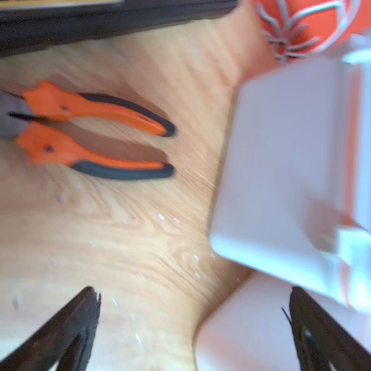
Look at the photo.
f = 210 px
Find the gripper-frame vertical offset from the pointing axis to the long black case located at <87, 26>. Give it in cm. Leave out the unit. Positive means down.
-10.9
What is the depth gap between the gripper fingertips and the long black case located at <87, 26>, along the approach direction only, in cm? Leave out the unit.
9.0
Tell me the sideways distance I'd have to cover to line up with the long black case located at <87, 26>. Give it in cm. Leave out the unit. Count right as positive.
-6.6
